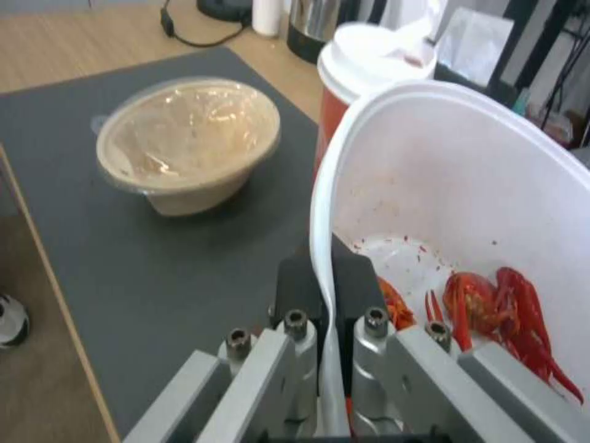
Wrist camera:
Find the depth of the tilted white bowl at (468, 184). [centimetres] 20.2 cm
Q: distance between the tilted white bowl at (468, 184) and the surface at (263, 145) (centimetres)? 22.0 cm
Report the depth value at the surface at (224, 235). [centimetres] 36.1 cm
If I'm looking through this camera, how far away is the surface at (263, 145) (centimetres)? 35.1 cm
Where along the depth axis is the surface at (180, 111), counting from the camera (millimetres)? 395 mm
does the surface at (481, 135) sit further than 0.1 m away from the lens yes
